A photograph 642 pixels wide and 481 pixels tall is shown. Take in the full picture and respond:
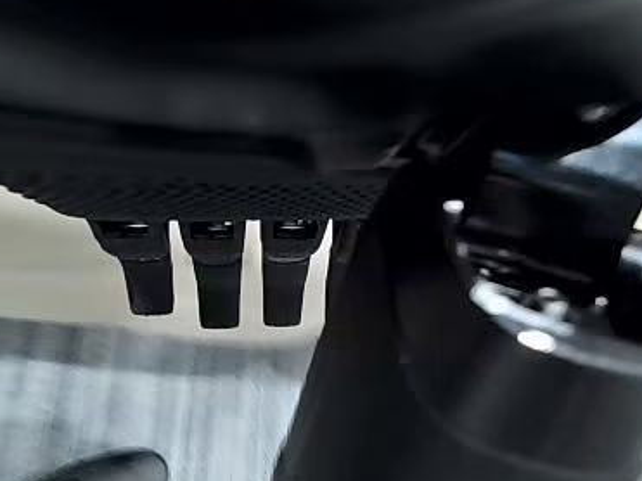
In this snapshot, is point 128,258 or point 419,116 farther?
point 128,258

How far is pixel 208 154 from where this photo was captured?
66 mm

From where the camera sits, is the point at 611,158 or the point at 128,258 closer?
the point at 611,158

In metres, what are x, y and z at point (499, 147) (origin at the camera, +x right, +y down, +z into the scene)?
(0.020, -0.010, 0.061)

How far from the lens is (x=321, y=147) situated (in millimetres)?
65

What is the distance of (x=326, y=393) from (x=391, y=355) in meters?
0.015

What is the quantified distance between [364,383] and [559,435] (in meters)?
0.022

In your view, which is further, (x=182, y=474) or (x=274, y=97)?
(x=182, y=474)

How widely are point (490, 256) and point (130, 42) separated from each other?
4.6cm

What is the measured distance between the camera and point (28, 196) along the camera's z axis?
0.269 feet

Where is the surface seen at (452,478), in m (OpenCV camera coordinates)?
(0.015, 0.028, 0.061)

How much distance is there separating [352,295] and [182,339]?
2.044 ft

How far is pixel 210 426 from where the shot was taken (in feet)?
2.024

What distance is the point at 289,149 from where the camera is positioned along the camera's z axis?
0.066 metres

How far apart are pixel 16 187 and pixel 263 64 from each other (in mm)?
49

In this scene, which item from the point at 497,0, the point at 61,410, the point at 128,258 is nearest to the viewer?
the point at 497,0

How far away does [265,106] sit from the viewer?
0.058 m

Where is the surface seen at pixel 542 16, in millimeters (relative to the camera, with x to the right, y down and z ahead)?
(20, -20, 52)

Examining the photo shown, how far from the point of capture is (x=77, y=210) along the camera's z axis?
8.9 cm

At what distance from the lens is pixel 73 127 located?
6.3cm

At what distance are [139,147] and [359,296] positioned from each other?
34mm

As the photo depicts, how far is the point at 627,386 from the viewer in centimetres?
5.5

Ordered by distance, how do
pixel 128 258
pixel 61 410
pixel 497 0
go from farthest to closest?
pixel 61 410 > pixel 128 258 > pixel 497 0
